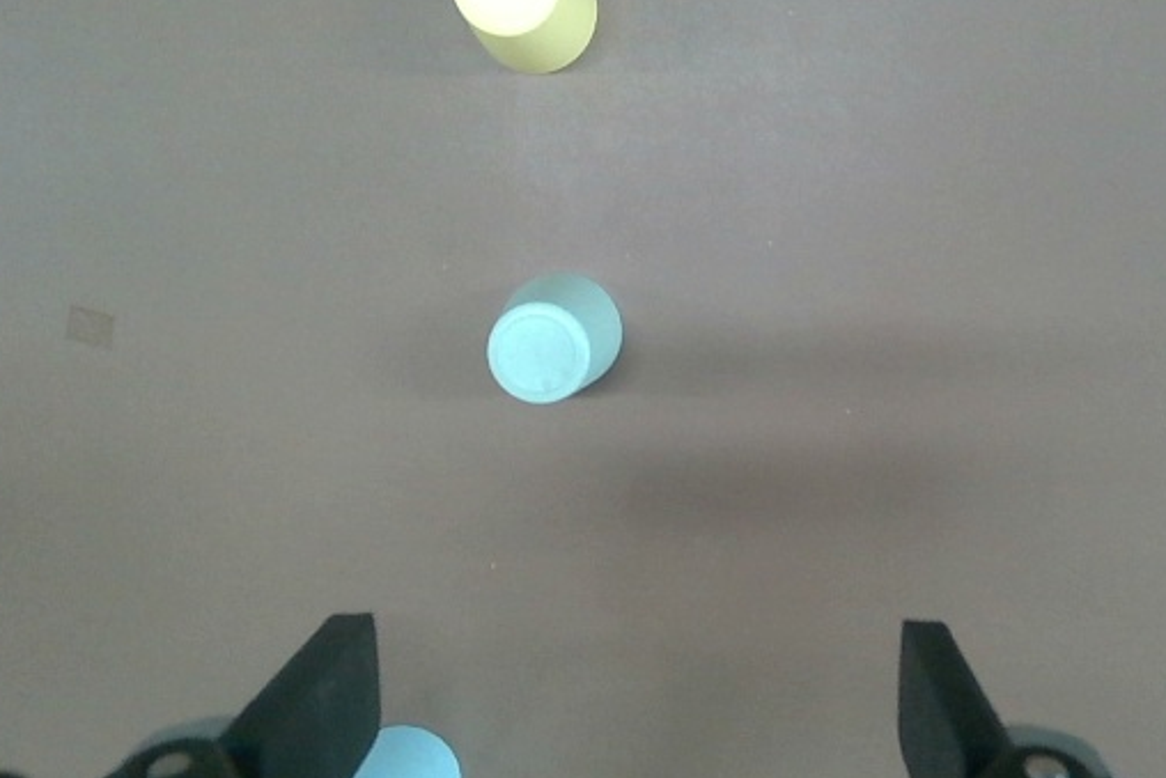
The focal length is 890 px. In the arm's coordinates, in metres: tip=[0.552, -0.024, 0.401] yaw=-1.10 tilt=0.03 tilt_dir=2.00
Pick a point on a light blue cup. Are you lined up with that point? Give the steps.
Light blue cup: pixel (554, 343)
Where the gripper would land: (701, 338)
Offset right in the image ≈ -0.078 m
Offset up in the image ≈ 0.010 m
Image right, in the arm's axes = (cos(yaw), sin(yaw)) = (cos(-1.10), sin(-1.10)) = (0.454, -0.891)
Image up, in the arm's axes = (-sin(yaw), cos(yaw)) = (0.891, 0.454)
Move = offset right * image right + offset up * image up = -0.078 * (0.454, -0.891) + 0.010 * (0.891, 0.454) = (-0.027, 0.074) m
Target = tip + move = (0.552, -0.024) + (-0.027, 0.074) = (0.525, 0.050) m
Length of the move = sqrt((-0.027)^2 + 0.074^2) = 0.079 m
Lined up (within 0.02 m)? 0.079 >= 0.02, so no
